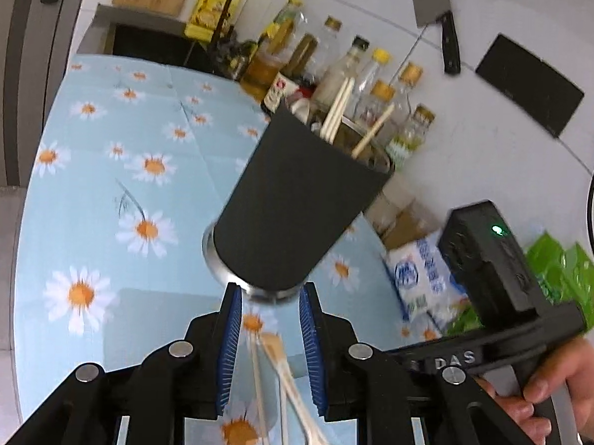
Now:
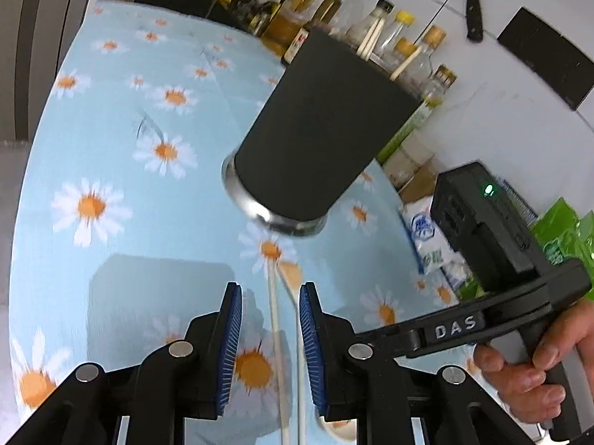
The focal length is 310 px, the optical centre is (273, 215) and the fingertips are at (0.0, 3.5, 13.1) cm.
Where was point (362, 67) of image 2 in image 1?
[326, 152]
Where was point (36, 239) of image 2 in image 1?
[34, 327]
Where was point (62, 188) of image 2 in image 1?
[52, 277]
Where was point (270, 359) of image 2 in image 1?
[255, 426]
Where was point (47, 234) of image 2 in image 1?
[44, 323]
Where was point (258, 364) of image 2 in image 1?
[245, 431]
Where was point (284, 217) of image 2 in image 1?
[264, 289]
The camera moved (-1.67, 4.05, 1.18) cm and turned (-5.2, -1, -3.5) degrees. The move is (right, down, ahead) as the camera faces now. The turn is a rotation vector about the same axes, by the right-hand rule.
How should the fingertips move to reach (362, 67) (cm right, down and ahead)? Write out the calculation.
Match in image 1: (326, 152)
Lens distortion: too large to triangulate
Depth ≈ 18.1 cm
Right of the camera ≈ 5.9 cm
Down from the camera ≈ -9.7 cm
From the fingertips = (right, down, depth) - fingertips = (5.9, -9.7, 18.1) - (0.0, 3.5, 13.1) = (5.9, -13.2, 5.0) cm
Between the fingers? no
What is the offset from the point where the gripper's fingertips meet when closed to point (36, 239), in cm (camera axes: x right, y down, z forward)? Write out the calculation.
Match in image 1: (34, 327)
Lens distortion: too large to triangulate
Depth ≈ 16.0 cm
Right of the camera ≈ -15.6 cm
Down from the camera ≈ 1.6 cm
From the fingertips = (right, down, depth) - fingertips = (-15.6, 1.6, 16.0) - (0.0, 3.5, 13.1) = (-15.6, -1.9, 2.9) cm
Between the fingers? no
